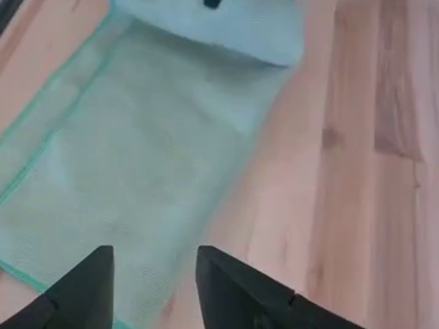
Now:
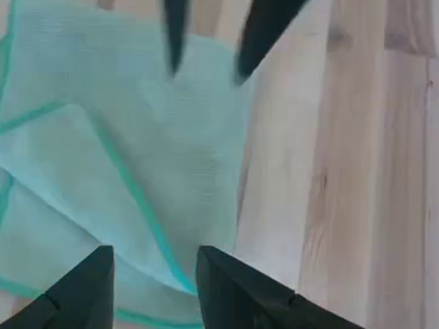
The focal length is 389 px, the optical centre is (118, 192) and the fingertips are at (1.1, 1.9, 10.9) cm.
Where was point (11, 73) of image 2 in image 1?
[26, 149]
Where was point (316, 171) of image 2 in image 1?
[312, 262]
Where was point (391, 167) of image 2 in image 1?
[384, 263]
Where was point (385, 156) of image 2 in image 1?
[378, 252]
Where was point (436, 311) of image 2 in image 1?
out of view
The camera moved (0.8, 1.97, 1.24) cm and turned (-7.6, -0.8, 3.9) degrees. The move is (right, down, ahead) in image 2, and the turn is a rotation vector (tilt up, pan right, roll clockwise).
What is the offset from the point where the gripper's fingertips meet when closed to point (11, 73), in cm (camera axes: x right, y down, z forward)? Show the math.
Match in image 1: (26, 149)
Lens distortion: small
With the camera's turn undone = (26, 149) rotated by (7.6, 0.8, -3.9) degrees = (25, 102)
Shift in y = 102 - 73 = 29 px
Pixels from centre = 102 - 192 = -90 px
Depth = (focal length * move down - pixels from centre * move ahead) / shift = (389 * 1.97 - (-90) * 1.24) / 29 = (766.33 - (-111.6)) / 29 = 877.93 / 29 = 30.3 cm
Right of the camera = (x - centre x) * depth / focal length = (11 - 118) * 30.3 / 389 = -8.3 cm
Down from the camera = (y - centre y) * depth / focal length = (73 - 192) * 30.3 / 389 = -9.3 cm
From the fingertips = (right, down, depth) - fingertips = (-8.3, -9.3, 30.3) - (1.1, 1.9, 10.9) = (-9.4, -11.2, 19.4) cm
Between the fingers? no
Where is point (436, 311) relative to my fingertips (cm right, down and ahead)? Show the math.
Match in image 1: out of view, so can't triangulate
Estimated depth: about 24.2 cm
Right of the camera: about 20.0 cm
Down from the camera: about 7.5 cm
From the fingertips = (right, down, depth) - fingertips = (20.0, 7.5, 24.2) - (1.1, 1.9, 10.9) = (18.9, 5.6, 13.3) cm
Between the fingers? no
